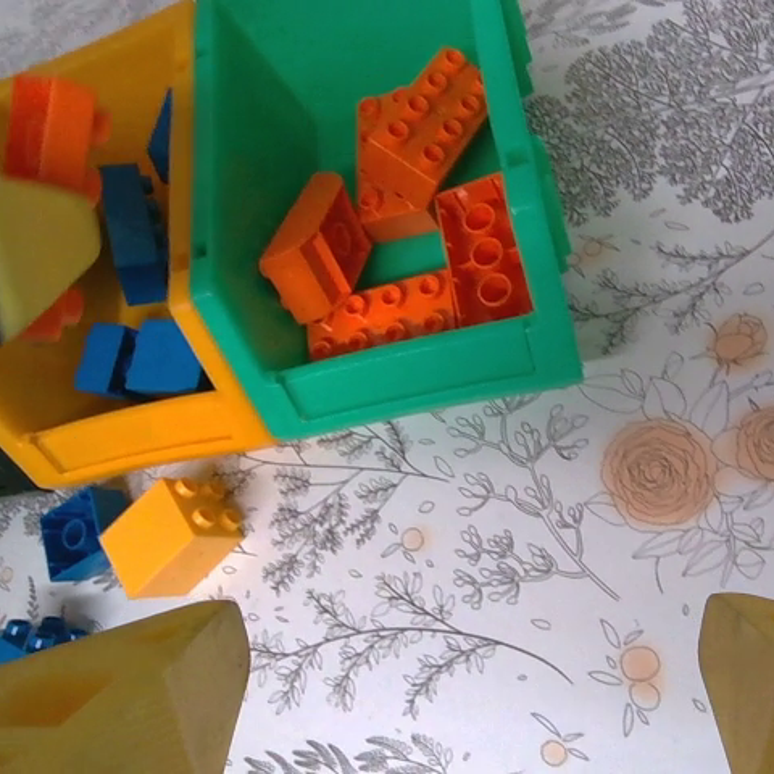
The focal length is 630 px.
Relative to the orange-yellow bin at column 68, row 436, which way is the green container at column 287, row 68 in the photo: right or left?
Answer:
right
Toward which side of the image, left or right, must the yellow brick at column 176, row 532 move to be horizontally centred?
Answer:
right
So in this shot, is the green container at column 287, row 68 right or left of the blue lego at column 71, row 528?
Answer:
right
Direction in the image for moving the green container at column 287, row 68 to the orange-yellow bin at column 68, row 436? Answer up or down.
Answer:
down
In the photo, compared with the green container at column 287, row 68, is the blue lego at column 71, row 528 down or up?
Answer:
down
